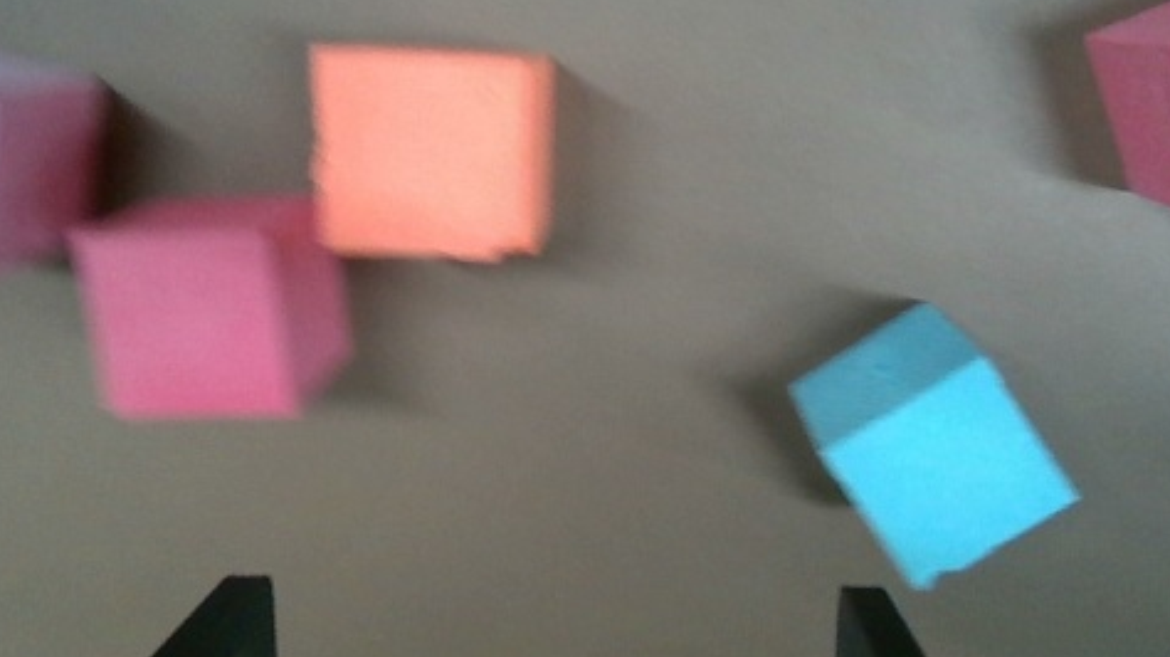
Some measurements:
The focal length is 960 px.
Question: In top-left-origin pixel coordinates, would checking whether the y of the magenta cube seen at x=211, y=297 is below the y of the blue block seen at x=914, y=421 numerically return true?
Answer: Yes

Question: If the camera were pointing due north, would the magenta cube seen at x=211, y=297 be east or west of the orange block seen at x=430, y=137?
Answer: West

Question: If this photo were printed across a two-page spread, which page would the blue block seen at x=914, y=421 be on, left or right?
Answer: Right

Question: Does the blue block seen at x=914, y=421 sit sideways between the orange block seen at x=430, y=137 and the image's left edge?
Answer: No

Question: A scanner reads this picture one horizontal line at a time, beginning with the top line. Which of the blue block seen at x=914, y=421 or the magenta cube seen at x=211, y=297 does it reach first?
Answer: The magenta cube

